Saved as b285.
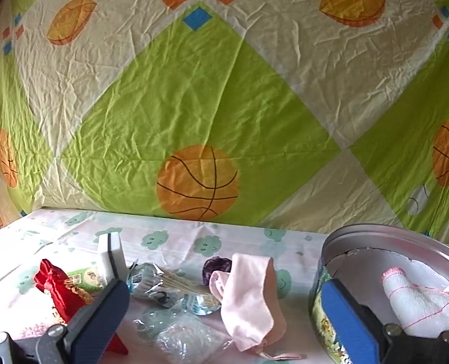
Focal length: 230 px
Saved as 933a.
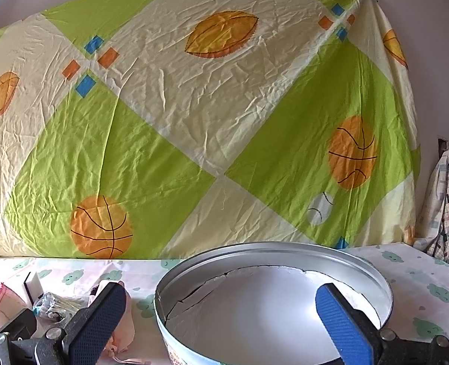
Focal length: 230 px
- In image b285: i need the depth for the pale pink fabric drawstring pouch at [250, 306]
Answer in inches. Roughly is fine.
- about 7 inches
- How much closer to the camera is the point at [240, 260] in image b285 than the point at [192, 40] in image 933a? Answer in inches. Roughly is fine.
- 6 inches
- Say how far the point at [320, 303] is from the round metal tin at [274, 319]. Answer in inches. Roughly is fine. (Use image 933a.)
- about 7 inches
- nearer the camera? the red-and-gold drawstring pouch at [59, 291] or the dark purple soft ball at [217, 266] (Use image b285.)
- the red-and-gold drawstring pouch
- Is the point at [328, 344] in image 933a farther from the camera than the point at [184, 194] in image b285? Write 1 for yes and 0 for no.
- 0
